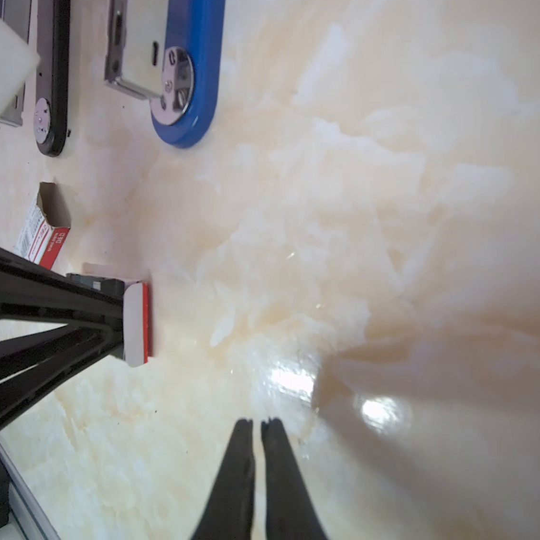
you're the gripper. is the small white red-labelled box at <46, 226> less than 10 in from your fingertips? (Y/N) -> Y
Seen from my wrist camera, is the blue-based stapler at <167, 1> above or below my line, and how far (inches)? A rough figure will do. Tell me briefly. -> Offset is 4 in up.
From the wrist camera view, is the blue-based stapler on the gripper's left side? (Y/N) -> Y
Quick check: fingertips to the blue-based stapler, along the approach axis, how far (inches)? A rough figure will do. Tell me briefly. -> 3 in.
